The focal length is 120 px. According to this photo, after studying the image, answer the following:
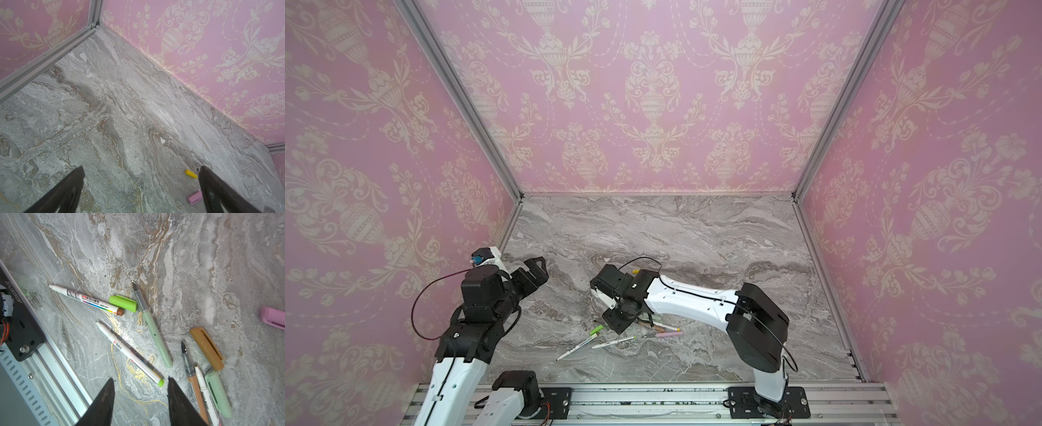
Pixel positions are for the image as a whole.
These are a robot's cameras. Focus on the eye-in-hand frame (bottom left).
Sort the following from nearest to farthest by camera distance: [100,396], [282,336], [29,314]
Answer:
1. [100,396]
2. [282,336]
3. [29,314]

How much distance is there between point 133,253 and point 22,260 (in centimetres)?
19.6

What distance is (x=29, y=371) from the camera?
22.2cm

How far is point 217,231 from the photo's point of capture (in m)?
0.15

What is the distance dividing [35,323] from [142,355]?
194mm

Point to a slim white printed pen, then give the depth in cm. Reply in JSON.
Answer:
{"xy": [128, 353], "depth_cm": 17.4}

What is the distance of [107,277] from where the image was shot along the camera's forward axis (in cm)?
17.6

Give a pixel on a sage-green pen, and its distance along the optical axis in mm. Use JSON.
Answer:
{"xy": [154, 331], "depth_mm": 164}

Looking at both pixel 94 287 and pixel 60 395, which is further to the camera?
pixel 60 395

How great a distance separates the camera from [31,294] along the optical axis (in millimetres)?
204

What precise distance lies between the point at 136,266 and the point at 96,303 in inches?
2.98

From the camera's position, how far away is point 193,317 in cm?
16.2

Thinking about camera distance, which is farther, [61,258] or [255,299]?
[61,258]

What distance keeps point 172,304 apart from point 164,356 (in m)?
0.07

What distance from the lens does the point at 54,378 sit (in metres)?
0.21

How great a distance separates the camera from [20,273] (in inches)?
7.98

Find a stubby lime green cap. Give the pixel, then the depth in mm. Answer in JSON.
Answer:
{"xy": [122, 303], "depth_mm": 167}

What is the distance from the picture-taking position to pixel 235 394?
0.542 ft

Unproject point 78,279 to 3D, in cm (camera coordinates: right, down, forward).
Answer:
(-10.1, -6.0, 18.5)

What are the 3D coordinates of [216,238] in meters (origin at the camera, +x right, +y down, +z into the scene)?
(0.090, -0.093, 0.147)
